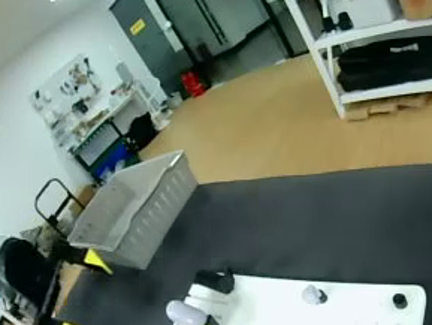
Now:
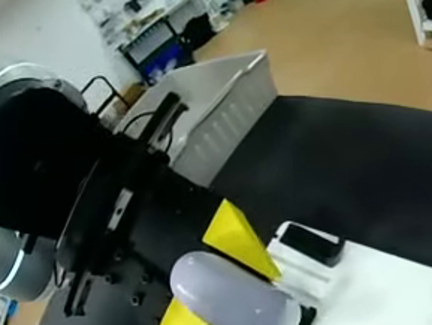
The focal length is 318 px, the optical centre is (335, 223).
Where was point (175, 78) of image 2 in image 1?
[121, 176]
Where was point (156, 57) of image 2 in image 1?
[105, 159]
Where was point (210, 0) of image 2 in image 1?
[150, 99]
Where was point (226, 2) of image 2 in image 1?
[165, 99]
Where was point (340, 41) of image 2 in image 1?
[270, 126]
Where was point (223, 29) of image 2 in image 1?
[165, 127]
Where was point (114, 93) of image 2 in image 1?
[69, 196]
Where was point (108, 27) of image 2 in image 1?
[59, 129]
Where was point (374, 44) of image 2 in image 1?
[300, 124]
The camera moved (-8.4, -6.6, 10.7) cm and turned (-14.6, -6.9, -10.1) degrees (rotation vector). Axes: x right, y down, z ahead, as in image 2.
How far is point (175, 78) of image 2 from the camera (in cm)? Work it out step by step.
Match in image 1: (121, 176)
Lens distortion: too large to triangulate
Estimated depth ≈ 58.0 cm
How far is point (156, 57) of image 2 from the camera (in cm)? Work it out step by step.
Match in image 1: (105, 159)
Lens distortion: too large to triangulate
Estimated depth ≈ 322.7 cm
